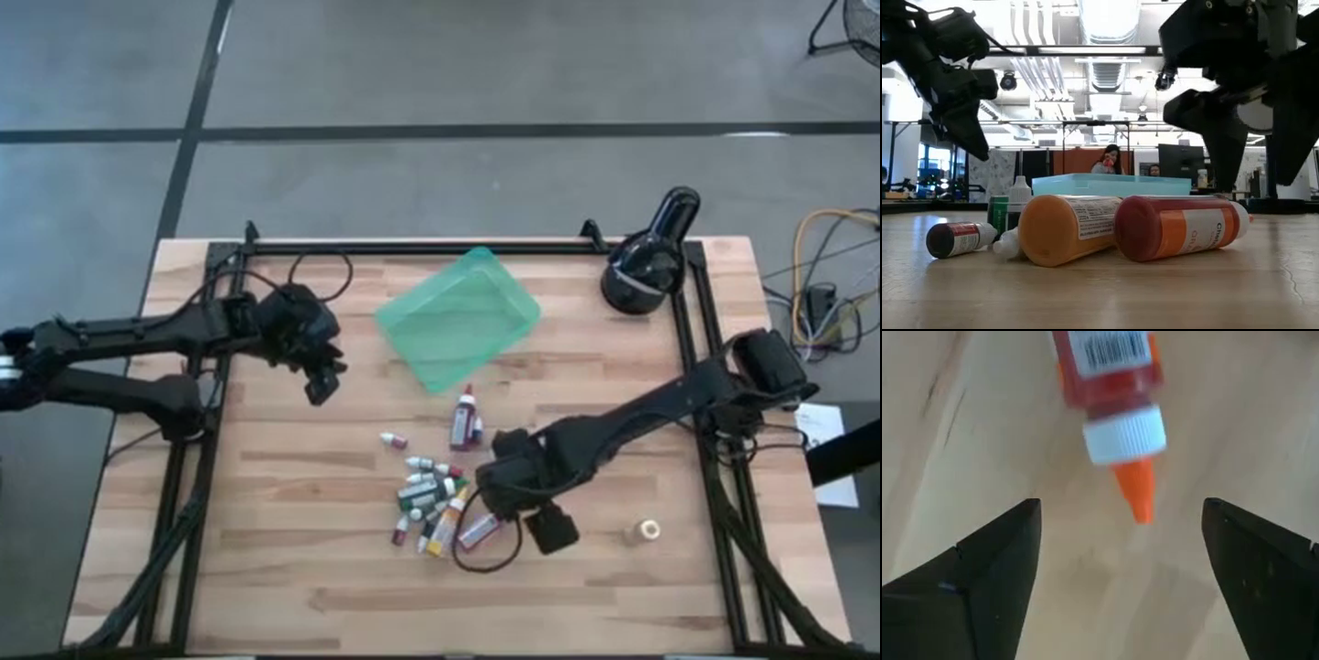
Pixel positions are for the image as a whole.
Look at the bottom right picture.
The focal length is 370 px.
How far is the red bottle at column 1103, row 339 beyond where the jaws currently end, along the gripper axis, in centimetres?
1.9 cm
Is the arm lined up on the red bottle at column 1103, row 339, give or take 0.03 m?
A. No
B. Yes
A
